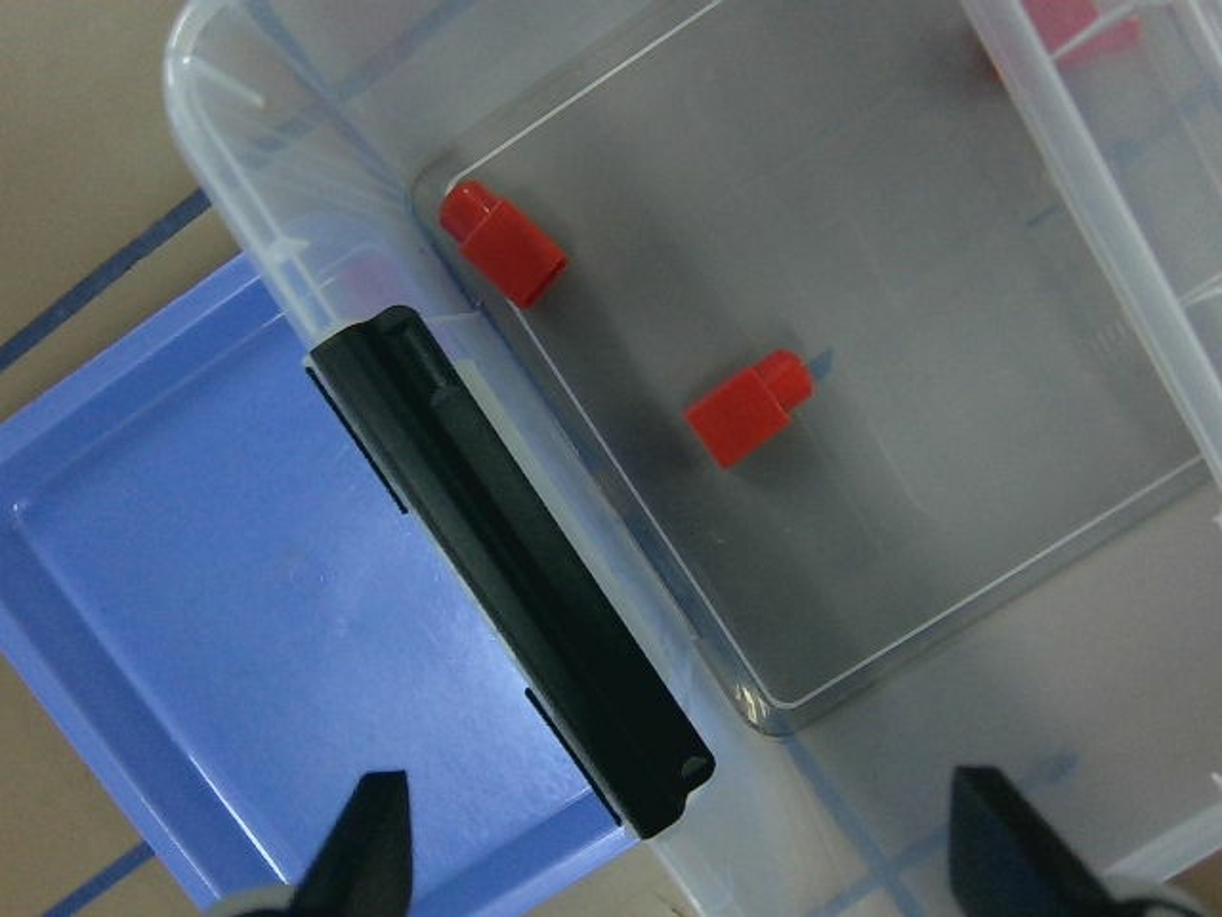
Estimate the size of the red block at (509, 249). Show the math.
True size ≈ 5.9 cm
Edge pixels: (450, 193), (547, 285)
Apparent size = √((547 − 450)² + (285 − 193)²) = 134 px
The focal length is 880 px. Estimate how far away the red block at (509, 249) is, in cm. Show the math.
Depth = focal length × true size ÷ apparent size = 880 × 5.9 ÷ 134 = 38.7 cm
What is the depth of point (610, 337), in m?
0.426
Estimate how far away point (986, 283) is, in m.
0.419
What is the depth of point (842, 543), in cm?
43.7
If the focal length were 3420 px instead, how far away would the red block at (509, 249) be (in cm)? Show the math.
Depth = focal length × true size ÷ apparent size = 3420 × 5.9 ÷ 134 = 150.6 cm
